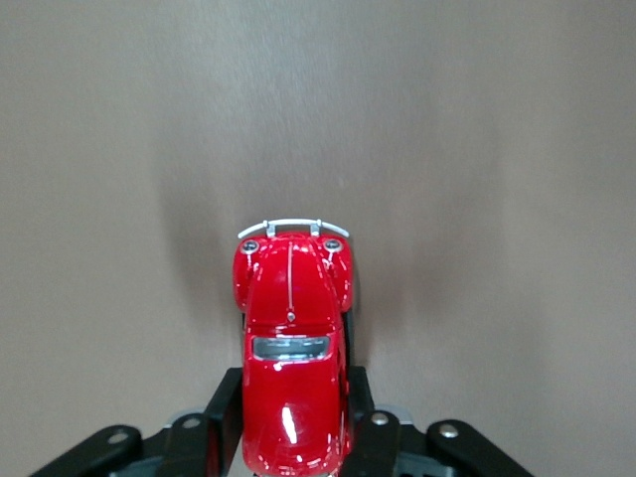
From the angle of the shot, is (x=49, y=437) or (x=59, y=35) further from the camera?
(x=49, y=437)

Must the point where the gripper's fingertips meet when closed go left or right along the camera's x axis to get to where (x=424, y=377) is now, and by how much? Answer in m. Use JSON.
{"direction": "right", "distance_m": 0.054}

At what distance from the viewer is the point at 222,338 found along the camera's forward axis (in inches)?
6.32

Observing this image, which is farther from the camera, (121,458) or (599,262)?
(599,262)

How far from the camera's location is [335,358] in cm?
13.6

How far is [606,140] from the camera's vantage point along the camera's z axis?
0.148m

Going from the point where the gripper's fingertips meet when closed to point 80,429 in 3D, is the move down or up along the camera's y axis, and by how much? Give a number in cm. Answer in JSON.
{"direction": "down", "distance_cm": 2.0}

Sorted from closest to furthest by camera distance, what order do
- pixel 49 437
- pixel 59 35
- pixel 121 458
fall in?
pixel 121 458 < pixel 59 35 < pixel 49 437

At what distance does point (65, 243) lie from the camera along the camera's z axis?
157 millimetres

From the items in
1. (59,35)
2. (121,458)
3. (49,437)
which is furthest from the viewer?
(49,437)

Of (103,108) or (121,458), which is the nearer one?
(121,458)

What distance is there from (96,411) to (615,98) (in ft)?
0.810

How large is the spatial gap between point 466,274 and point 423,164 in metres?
0.048

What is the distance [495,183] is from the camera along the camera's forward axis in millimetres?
151

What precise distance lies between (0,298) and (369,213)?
0.158 m

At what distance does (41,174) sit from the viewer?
153mm

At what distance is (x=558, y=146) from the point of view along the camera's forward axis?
148mm

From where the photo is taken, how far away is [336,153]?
0.150 meters

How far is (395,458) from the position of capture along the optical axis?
3.72 inches

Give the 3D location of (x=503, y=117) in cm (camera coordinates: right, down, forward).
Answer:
(7.0, -4.8, 14.7)

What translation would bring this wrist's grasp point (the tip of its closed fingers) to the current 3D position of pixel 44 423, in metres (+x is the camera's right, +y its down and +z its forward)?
(-0.111, 0.017, 0.003)

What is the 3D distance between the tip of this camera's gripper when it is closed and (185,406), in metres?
0.049

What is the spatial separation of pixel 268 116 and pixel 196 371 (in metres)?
0.109

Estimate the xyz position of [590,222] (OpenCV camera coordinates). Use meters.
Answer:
(0.107, -0.008, 0.152)

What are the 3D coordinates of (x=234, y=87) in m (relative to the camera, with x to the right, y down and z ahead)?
(-0.033, -0.060, 0.148)

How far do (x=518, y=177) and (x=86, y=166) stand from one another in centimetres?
17.1

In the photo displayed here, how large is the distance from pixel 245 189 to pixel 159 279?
5.2cm
